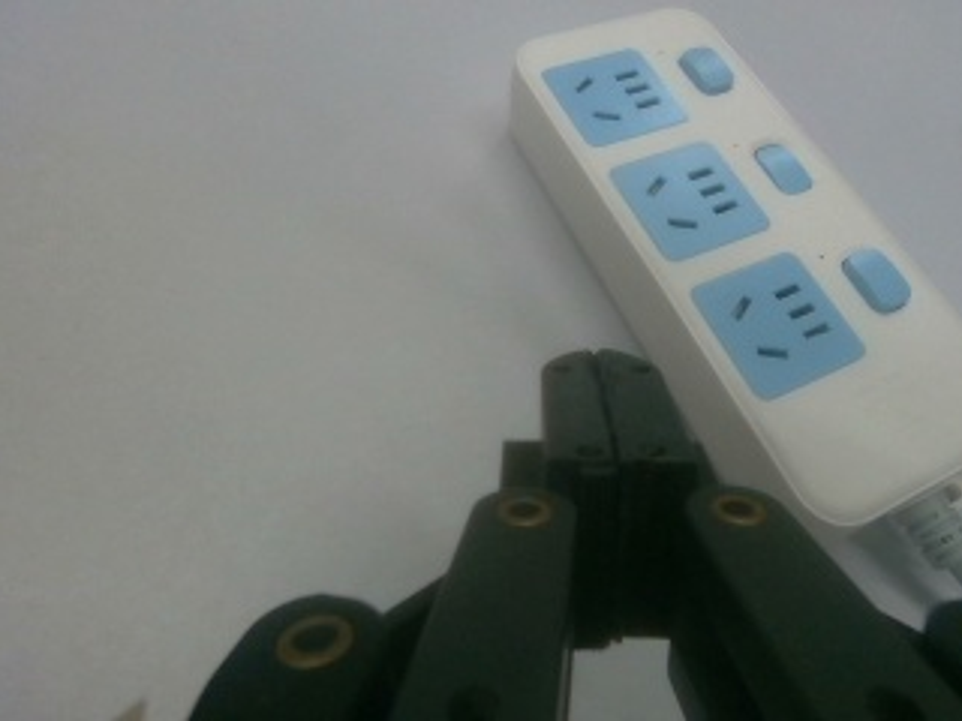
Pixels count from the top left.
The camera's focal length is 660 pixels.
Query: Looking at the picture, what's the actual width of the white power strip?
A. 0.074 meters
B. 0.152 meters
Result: A
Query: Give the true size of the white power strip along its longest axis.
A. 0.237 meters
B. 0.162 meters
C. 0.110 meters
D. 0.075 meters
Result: B
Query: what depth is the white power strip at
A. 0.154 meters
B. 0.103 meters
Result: A
